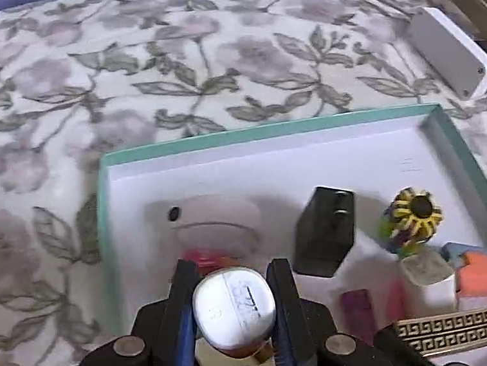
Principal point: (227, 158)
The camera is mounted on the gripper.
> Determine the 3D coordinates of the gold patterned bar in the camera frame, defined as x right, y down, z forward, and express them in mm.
111, 81, 161
